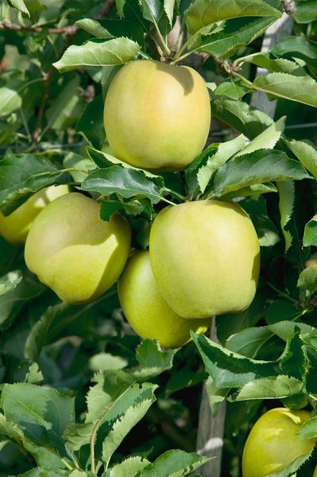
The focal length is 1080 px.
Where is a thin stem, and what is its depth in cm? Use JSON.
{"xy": [162, 42], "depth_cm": 76.8}
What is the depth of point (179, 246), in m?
0.71
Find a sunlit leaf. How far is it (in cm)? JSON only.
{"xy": [98, 54], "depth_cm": 73.4}
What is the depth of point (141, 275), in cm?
77.0
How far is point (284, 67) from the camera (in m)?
0.79
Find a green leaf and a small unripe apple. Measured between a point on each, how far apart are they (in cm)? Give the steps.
Green leaf: pixel (256, 171), depth ≈ 71.8 cm
Small unripe apple: pixel (205, 257), depth ≈ 71.0 cm
Difference across the image ≈ 6.7 cm
Depth difference = 71.8 - 71.0 = 0.8 cm
Total distance = √(difference across the image² + depth difference²) = √(6.7² + 0.8²) = 6.7 cm
